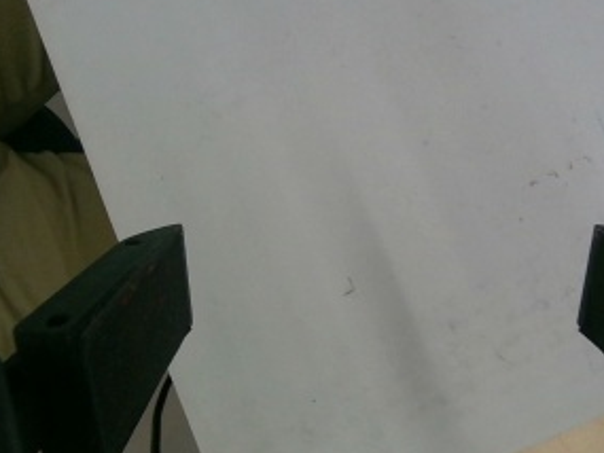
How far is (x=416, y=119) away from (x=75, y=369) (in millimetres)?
203

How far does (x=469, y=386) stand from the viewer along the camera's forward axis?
0.722ft

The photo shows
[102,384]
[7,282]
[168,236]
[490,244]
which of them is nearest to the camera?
[102,384]

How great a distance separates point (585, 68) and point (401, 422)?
0.20 metres

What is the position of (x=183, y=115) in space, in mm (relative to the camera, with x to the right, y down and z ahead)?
(-62, -59, 248)

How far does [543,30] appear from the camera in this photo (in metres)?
0.23

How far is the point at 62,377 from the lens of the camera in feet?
0.21

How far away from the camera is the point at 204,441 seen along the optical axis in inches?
9.25

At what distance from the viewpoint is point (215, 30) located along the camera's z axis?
248 millimetres

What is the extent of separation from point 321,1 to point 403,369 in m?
0.20

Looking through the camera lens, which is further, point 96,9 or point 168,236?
point 96,9

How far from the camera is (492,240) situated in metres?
0.22

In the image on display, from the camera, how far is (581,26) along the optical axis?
0.729 ft

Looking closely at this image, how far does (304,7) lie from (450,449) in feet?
0.78

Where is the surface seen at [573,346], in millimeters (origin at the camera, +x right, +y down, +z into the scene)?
(132, 59, 214)

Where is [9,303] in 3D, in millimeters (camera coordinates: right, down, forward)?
(-225, 60, 375)

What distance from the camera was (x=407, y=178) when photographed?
23.0 centimetres

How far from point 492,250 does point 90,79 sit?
0.754 ft

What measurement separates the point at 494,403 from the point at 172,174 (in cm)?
19.9

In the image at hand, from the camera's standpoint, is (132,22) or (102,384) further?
(132,22)

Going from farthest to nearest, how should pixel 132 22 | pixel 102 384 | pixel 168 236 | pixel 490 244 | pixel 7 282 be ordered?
pixel 7 282
pixel 132 22
pixel 490 244
pixel 168 236
pixel 102 384

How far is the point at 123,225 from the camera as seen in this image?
24.8cm

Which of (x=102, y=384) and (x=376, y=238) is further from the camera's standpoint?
(x=376, y=238)
